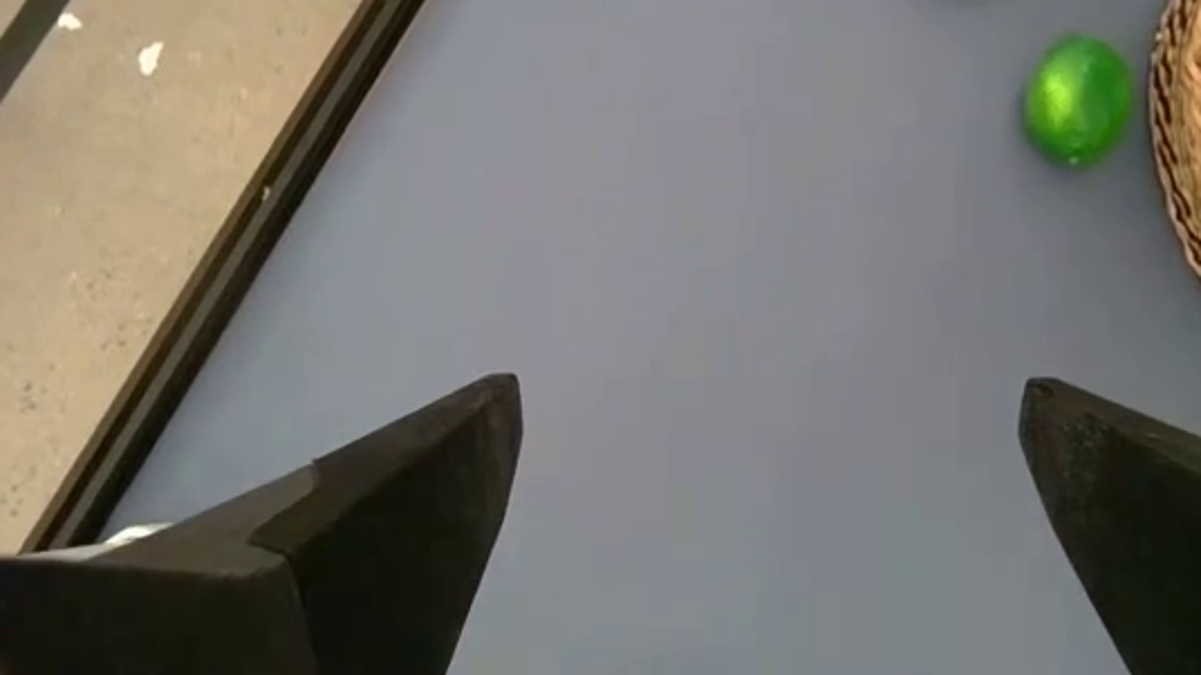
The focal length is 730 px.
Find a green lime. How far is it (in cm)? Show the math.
Position in the image: (1078, 88)
Opposite edges: (1053, 157), (1102, 44)
Span in the image = sqrt((1102 - 1053)^2 + (157 - 44)^2) = 123 px
True span ≈ 6.1 cm
Distance from the camera = focal length * true span / span in the image = 730 * 6.1 / 123 = 36.2 cm
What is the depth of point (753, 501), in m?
0.377
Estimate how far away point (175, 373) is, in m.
0.377
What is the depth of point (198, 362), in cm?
38.6
